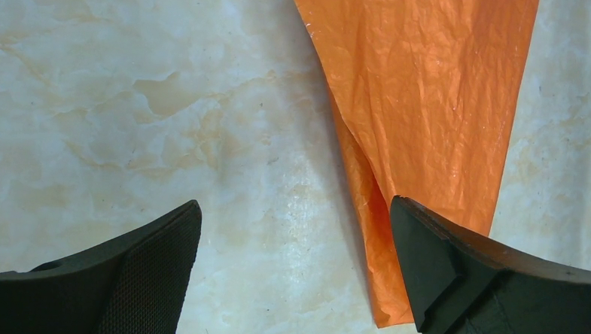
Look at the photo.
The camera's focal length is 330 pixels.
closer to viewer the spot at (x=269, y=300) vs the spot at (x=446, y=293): The spot at (x=446, y=293).
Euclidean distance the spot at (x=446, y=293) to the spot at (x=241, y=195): 178 mm.
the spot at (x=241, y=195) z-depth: 253 mm.
